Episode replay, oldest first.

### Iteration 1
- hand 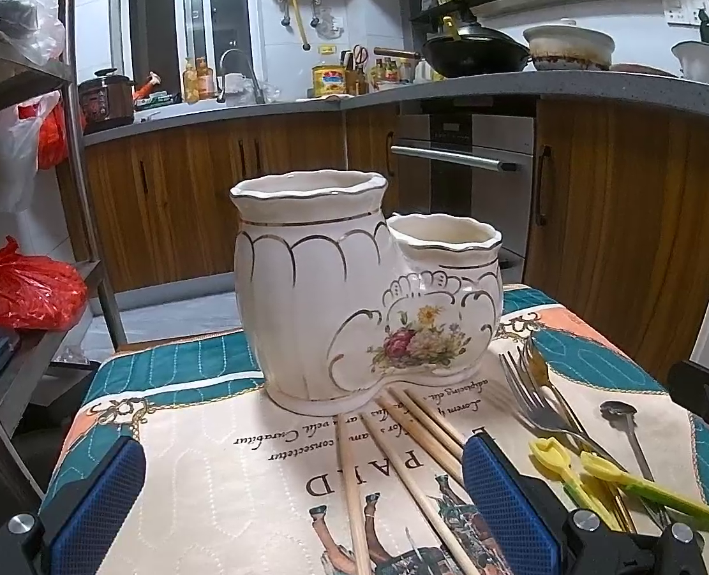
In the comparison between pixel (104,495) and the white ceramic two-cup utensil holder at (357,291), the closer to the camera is pixel (104,495).
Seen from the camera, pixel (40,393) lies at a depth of fifty-nine centimetres.

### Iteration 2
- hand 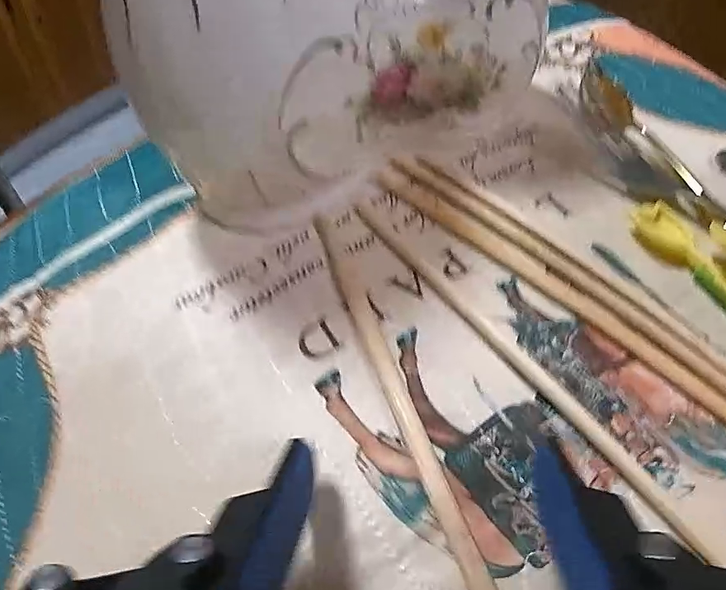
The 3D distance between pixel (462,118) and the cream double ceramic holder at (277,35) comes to nine centimetres.
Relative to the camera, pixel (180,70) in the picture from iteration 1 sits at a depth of one hundred seventy-six centimetres.

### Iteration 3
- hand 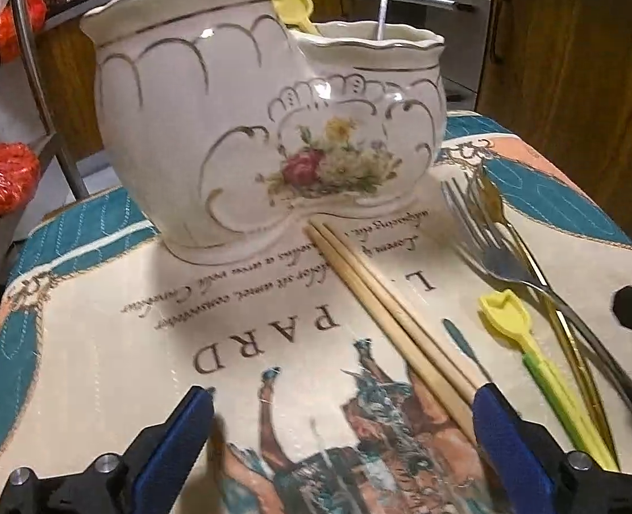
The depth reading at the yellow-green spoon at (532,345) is twelve centimetres.
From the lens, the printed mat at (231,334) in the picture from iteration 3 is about fourteen centimetres away.

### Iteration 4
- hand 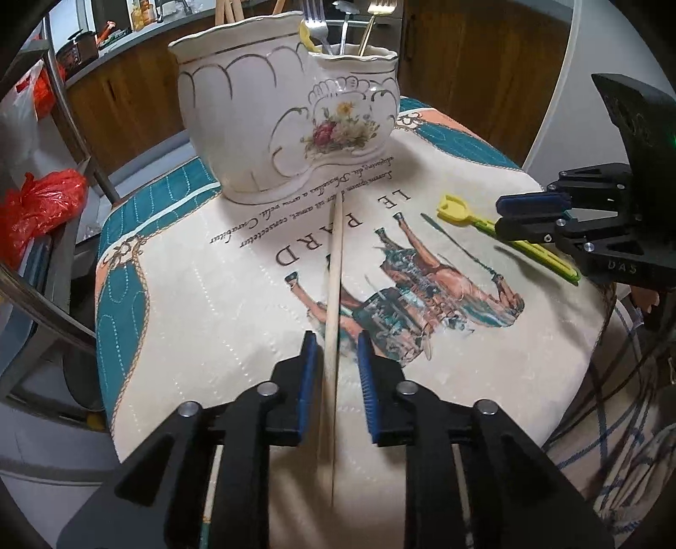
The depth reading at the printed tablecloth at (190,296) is fourteen centimetres.
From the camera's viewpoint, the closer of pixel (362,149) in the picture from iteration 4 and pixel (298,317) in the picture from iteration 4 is pixel (298,317) in the picture from iteration 4.
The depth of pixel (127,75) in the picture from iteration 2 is fourteen centimetres.
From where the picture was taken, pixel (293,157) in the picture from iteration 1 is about one hundred fifty-four centimetres away.
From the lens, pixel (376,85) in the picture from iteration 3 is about fourteen centimetres away.
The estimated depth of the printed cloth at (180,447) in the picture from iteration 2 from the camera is fourteen centimetres.
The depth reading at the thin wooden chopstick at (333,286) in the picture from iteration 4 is fifteen centimetres.
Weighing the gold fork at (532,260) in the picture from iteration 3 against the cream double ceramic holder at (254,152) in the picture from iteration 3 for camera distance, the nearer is the cream double ceramic holder.
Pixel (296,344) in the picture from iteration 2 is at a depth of sixteen centimetres.
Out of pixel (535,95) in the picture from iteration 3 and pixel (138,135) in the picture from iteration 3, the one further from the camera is pixel (535,95) in the picture from iteration 3.
